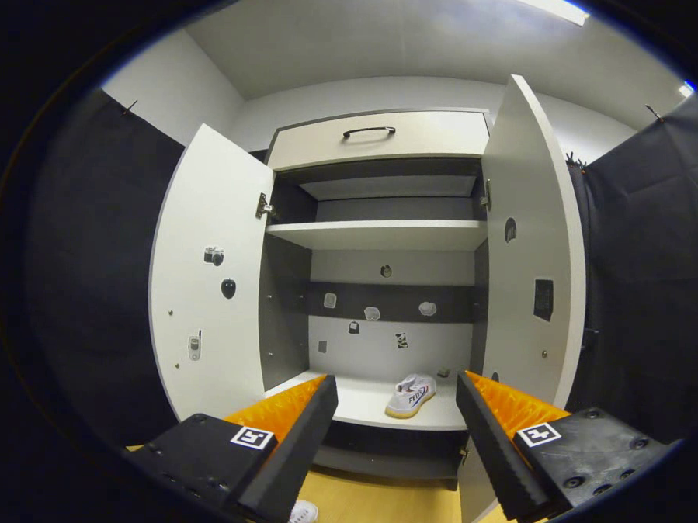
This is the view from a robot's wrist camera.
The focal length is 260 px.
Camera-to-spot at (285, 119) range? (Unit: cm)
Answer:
146.7 centimetres.
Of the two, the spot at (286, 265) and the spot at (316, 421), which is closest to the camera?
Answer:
The spot at (316, 421).
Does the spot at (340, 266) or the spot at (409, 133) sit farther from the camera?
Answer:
The spot at (340, 266).
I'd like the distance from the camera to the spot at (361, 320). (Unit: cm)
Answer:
72.6 centimetres.
